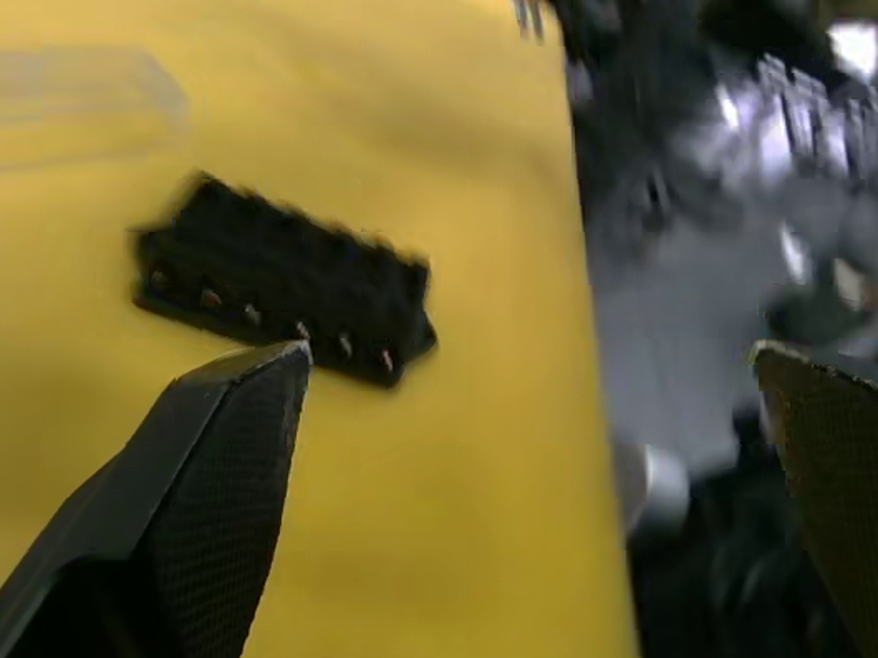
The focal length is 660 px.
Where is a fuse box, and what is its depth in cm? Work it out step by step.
Location: (285, 279)
Endpoints: (141, 229), (437, 337)
Size in the image = √((437 − 141)² + (337 − 229)²) = 315 px
Physical size ≈ 10.2 cm
Distance = focal length × physical size / size in the image = 660 × 10.2 / 315 = 21.4 cm
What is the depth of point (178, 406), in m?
0.071
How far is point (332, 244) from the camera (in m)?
0.224
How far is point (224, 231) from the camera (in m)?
0.211
